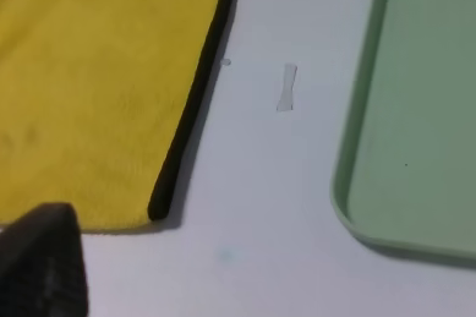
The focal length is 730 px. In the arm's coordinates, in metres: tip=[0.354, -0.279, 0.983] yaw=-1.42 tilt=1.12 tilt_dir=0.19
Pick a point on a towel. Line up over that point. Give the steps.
Towel: pixel (67, 69)
Where the gripper would land: below the image
Offset right in the image ≈ -0.206 m
Offset up in the image ≈ 0.284 m
Image right, in the arm's axes = (cos(yaw), sin(yaw)) = (cos(-1.42), sin(-1.42)) = (0.150, -0.989)
Image up, in the arm's axes = (-sin(yaw), cos(yaw)) = (0.989, 0.150)
Move = offset right × image right + offset up × image up = -0.206 × (0.150, -0.989) + 0.284 × (0.989, 0.150) = (0.250, 0.246) m
Target = tip + move = (0.354, -0.279) + (0.250, 0.246) = (0.604, -0.033) m
Distance to move = √(0.250² + 0.246²) = 0.351 m
Lined up already (within 0.02 m)? 0.351 ≥ 0.02, so no
